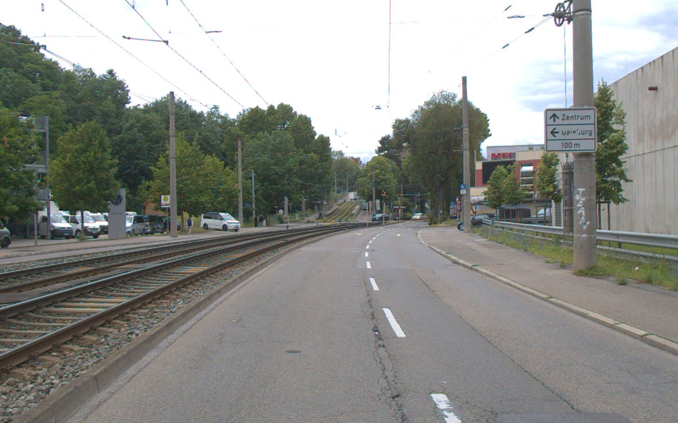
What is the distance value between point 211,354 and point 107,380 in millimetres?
1876

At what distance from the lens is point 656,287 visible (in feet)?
46.3

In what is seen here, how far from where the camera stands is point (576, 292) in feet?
45.6

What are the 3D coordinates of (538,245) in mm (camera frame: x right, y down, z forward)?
(7692, 1265, 27879)

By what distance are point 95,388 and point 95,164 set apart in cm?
4547

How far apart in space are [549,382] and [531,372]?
0.56m

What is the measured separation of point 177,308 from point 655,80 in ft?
85.4

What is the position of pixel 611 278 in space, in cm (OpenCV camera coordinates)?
(605, 141, 1608)

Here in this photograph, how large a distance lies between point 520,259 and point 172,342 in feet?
53.1

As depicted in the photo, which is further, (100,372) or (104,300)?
(104,300)

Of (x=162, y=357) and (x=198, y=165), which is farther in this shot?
(x=198, y=165)

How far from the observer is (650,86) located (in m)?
31.1

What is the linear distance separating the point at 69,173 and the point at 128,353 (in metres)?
44.9

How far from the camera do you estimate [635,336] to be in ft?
31.3

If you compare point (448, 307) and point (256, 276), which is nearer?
point (448, 307)

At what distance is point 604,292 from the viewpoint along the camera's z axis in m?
13.6

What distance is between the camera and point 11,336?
9.35 m

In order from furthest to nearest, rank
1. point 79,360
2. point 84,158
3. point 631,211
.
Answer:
point 84,158, point 631,211, point 79,360

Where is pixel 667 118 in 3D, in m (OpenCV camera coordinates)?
(13.28, -3.58, 29.41)

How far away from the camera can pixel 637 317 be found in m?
10.6

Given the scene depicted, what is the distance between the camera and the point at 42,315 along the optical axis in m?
11.2

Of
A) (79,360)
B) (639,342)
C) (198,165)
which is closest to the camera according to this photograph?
(79,360)

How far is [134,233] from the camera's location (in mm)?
55732
